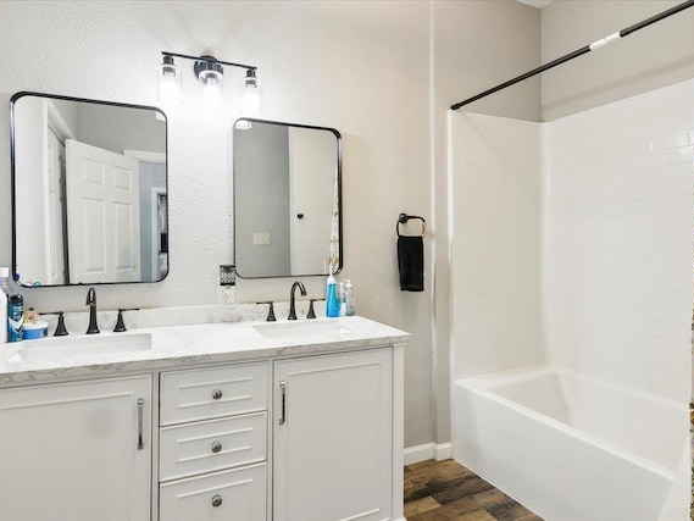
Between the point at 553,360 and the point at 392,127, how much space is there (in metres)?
1.86

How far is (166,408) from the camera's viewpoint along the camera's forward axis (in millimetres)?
1537

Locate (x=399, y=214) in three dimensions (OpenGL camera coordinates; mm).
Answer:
(302, 268, -2575)

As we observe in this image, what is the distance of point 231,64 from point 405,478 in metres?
2.33

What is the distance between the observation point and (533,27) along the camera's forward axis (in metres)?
3.08

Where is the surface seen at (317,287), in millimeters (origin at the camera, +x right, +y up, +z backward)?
(-157, -143, -2383)

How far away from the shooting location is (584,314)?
2801mm

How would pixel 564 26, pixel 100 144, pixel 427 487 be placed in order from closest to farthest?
pixel 100 144 → pixel 427 487 → pixel 564 26

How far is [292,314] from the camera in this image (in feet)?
7.32

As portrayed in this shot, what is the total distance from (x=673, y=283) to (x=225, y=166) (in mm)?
2373

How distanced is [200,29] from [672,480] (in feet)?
8.80

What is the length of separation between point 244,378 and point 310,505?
0.60 metres

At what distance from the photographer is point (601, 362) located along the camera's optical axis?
2.71 m

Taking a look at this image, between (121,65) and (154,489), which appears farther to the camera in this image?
(121,65)

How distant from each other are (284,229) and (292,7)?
1144 mm

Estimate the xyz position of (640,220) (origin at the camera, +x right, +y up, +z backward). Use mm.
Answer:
(1630, 224, -2498)

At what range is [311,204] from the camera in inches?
92.2

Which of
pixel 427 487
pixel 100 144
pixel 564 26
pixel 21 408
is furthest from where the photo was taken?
pixel 564 26

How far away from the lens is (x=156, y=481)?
1.52 metres

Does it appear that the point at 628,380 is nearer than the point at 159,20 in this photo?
No

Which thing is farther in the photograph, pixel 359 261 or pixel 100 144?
pixel 359 261

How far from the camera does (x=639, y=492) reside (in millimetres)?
1692

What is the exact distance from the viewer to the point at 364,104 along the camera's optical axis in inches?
97.9
